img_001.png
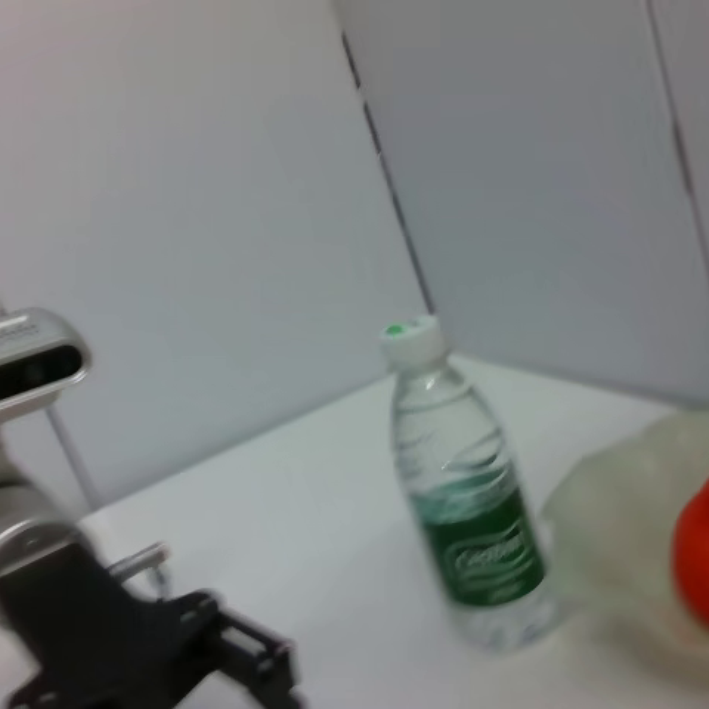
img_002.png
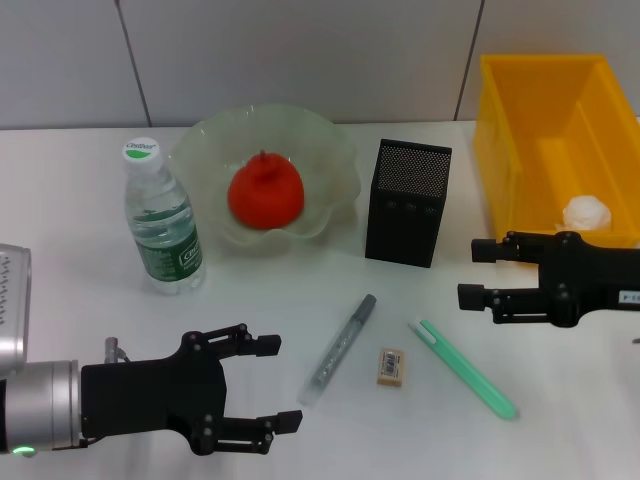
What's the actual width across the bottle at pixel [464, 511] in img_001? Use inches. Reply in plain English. I'd say 2.3 in.
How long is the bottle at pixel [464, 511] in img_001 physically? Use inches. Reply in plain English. I'd guess 7.0 in.
